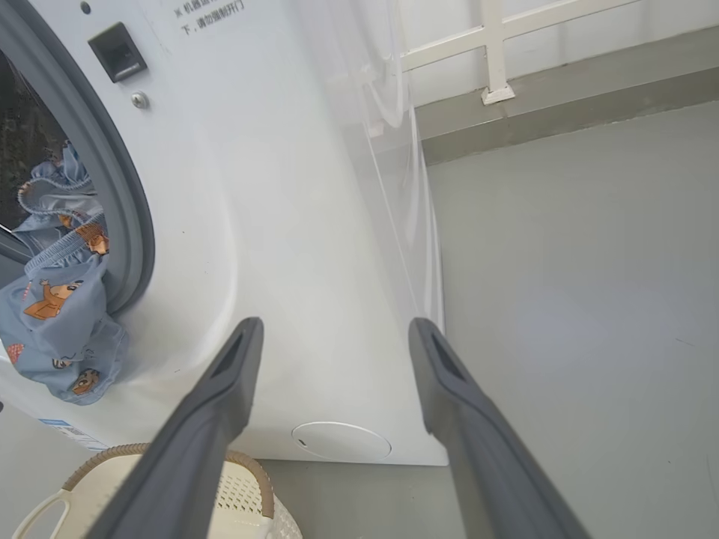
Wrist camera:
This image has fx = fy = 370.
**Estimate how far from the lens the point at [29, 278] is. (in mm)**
278 mm

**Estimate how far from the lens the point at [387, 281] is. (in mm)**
202 mm

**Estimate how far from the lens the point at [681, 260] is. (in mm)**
480 mm

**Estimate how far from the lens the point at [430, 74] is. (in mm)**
854 mm

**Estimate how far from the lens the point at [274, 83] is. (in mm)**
132 mm

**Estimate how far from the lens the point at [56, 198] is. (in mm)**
286 mm

